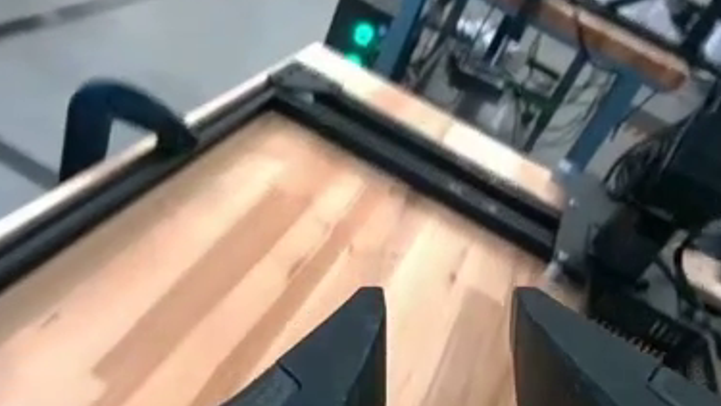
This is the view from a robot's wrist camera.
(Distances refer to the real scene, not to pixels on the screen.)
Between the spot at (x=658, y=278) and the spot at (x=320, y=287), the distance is 13 inches.
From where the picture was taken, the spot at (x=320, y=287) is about 18 inches away.
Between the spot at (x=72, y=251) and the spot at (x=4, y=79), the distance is 73 inches.
